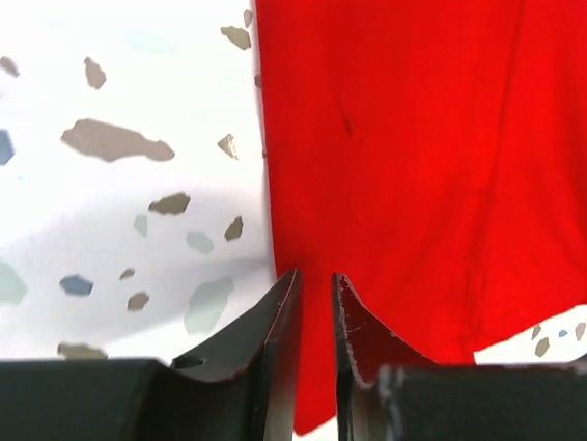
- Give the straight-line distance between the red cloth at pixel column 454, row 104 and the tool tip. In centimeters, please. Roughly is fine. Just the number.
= 9
